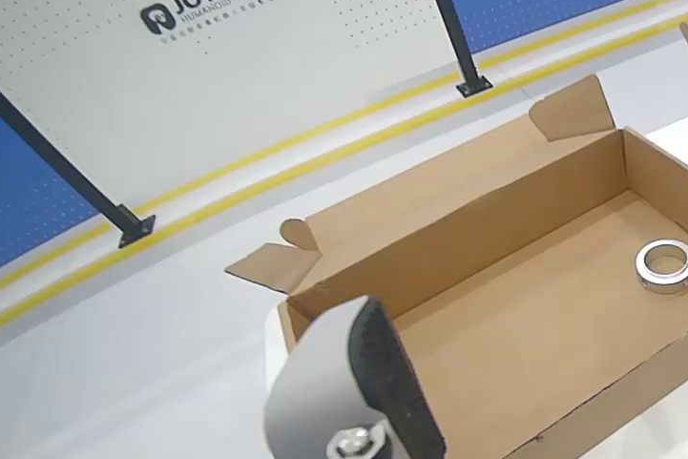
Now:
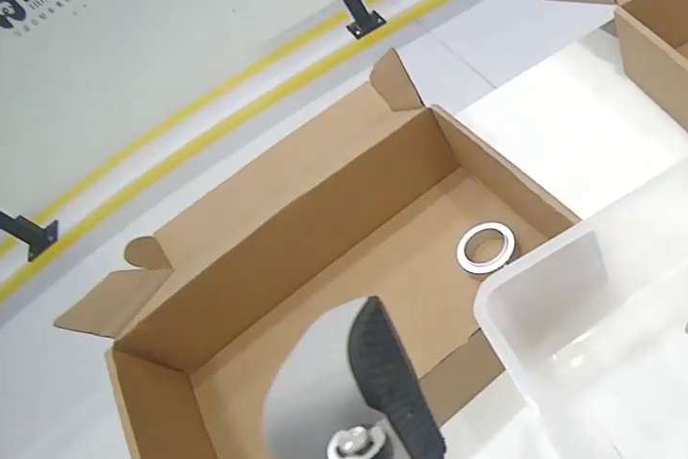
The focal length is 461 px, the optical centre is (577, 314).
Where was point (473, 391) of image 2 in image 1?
[658, 399]
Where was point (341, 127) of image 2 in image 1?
[500, 147]
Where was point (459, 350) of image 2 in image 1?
[675, 345]
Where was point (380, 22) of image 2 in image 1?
[487, 85]
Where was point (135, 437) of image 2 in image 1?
hidden
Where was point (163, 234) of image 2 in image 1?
[314, 221]
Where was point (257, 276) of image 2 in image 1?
[429, 261]
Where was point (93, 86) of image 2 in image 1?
[220, 101]
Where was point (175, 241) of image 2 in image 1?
[323, 230]
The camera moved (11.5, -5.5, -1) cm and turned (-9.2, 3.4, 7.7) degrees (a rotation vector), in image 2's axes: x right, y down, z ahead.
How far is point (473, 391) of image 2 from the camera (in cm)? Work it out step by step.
In image 1: (658, 399)
Lens distortion: small
Without the rotation = (658, 399) rotated by (9.2, -3.4, -7.7) degrees = (635, 314)
Disparity in x = 635 − 473 = 162 px
Pixels from centre = 635 − 577 = 58 px
Depth = (focal length × move right − pixels from centre × move ahead) ÷ disparity = (461 × 11.5 − 58 × (-1)) ÷ 162 = (5301.5 − (-58)) ÷ 162 = 5359.5 ÷ 162 = 33.1 cm
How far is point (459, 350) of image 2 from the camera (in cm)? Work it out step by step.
In image 1: (675, 345)
Lens distortion: small
Without the rotation = (675, 345) rotated by (9.2, -3.4, -7.7) degrees = (645, 260)
Disparity in x = 645 − 459 = 186 px
Pixels from centre = 645 − 577 = 68 px
Depth = (focal length × move right − pixels from centre × move ahead) ÷ disparity = (461 × 11.5 − 68 × (-1)) ÷ 186 = (5301.5 − (-68)) ÷ 186 = 5369.5 ÷ 186 = 28.9 cm
